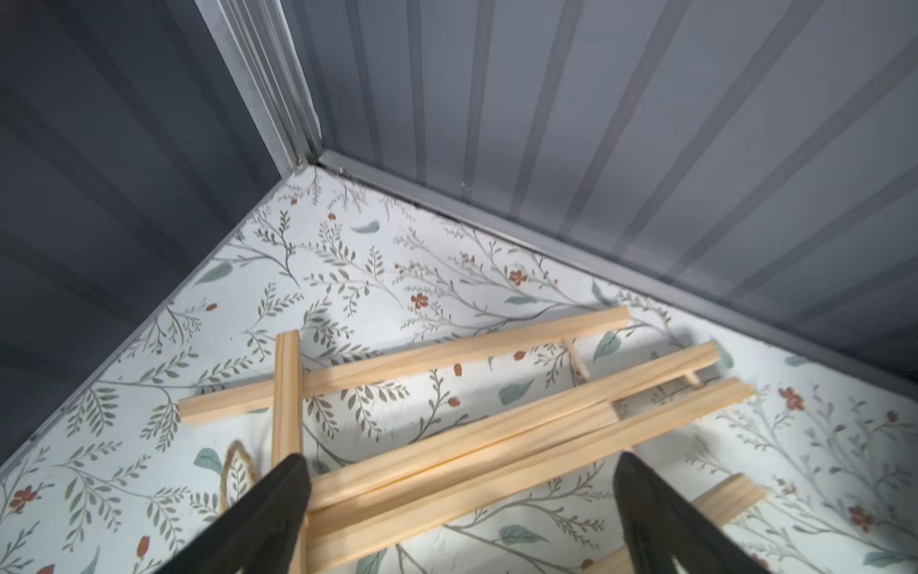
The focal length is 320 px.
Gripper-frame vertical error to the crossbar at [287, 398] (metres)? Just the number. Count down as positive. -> 0.060
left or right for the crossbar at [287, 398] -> left
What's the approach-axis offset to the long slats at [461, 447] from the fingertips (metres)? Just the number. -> 0.080
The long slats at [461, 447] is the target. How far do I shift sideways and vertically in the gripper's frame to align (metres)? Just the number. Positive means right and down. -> (0.001, 0.094)
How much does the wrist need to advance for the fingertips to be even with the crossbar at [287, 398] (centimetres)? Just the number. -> 8.7
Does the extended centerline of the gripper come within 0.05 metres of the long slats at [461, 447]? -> No
